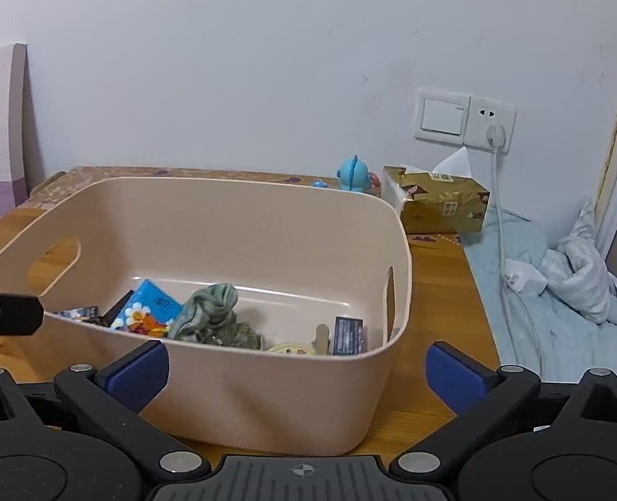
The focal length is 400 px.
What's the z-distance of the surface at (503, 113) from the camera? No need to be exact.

60 cm

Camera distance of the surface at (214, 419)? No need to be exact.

23 cm

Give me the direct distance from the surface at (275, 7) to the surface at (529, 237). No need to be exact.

56 cm

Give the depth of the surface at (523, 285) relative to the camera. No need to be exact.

51 cm

